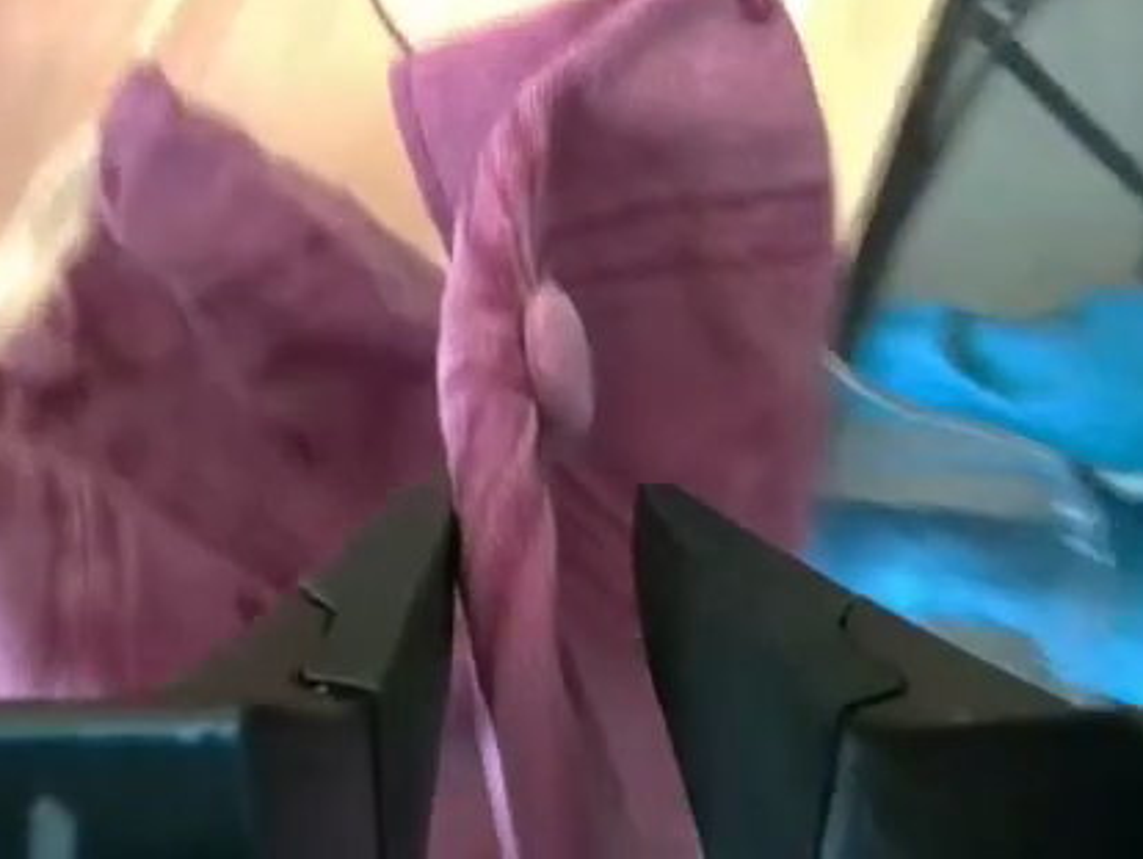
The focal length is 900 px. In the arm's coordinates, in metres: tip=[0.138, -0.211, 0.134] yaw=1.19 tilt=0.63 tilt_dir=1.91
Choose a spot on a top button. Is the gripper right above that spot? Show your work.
Top button: at (556, 349)
Going straight down, the gripper lands at: (302, 474)
Offset right in the image ≈ -0.004 m
Offset up in the image ≈ 0.021 m
Image right, in the arm's axes = (cos(yaw), sin(yaw)) = (cos(1.19), sin(1.19)) = (0.372, 0.928)
Image up, in the arm's axes = (-sin(yaw), cos(yaw)) = (-0.928, 0.372)
Move = offset right · image right + offset up · image up = -0.004 · (0.372, 0.928) + 0.021 · (-0.928, 0.372) = (-0.021, 0.004) m
New position = tip + move = (0.138, -0.211) + (-0.021, 0.004) = (0.117, -0.207) m
Length of the move = √((-0.021)² + 0.004²) = 0.021 m
Lined up (within 0.02 m)? 0.021 ≥ 0.02, so no
